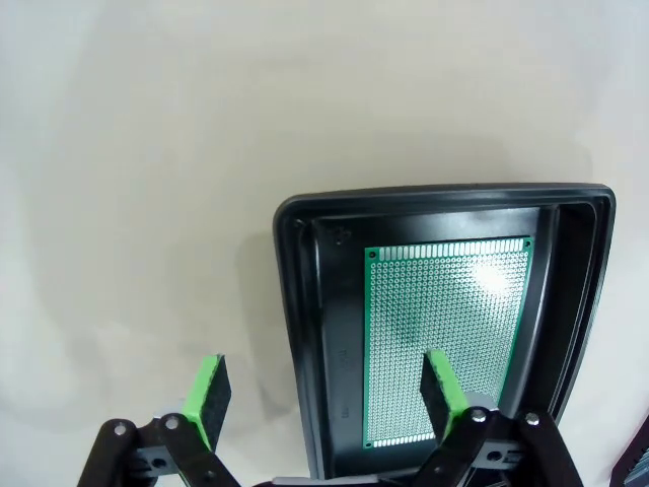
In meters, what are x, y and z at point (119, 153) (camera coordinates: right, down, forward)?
(-0.083, -0.038, 0.128)

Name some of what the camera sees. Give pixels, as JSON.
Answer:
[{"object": "board", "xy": [447, 340]}]

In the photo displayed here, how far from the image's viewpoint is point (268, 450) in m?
0.185

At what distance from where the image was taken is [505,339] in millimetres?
167

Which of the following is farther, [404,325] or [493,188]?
[404,325]

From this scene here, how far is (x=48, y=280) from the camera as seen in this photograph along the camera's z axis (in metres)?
0.143

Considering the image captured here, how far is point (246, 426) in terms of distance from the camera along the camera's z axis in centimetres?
17.7

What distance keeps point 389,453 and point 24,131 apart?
25.5cm

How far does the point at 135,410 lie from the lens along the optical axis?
0.561 ft

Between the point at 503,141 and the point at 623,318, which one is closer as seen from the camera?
the point at 503,141

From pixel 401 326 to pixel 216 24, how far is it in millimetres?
147

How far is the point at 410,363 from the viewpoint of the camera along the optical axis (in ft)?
0.548

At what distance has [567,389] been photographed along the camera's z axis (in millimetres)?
148

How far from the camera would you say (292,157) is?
5.28 inches

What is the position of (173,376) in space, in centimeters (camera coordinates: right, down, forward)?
(-7.5, 6.4, 16.4)

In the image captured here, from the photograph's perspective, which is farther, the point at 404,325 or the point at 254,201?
the point at 404,325

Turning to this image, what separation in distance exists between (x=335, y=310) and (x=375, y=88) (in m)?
0.091

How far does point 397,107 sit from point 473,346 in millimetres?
118
